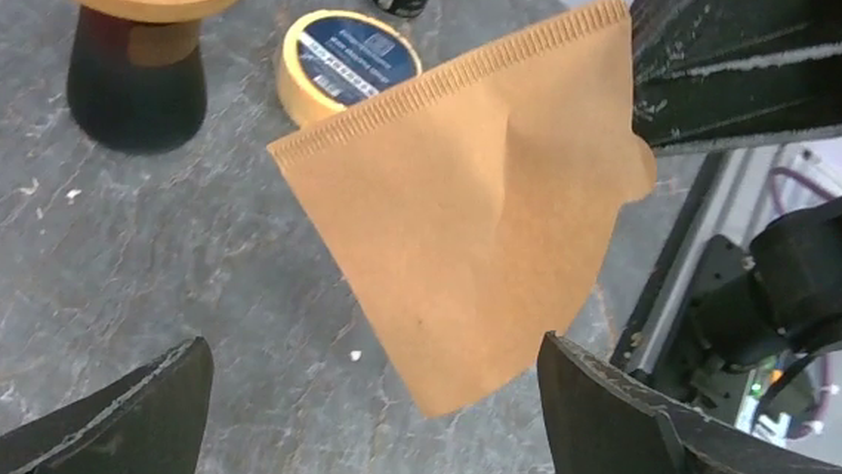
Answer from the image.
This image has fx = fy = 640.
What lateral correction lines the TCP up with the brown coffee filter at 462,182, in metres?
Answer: Right: 0.027 meters
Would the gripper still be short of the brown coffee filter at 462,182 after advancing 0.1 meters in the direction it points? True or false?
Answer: False
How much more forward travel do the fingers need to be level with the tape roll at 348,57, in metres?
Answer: About 0.342 meters
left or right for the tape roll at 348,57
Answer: Left
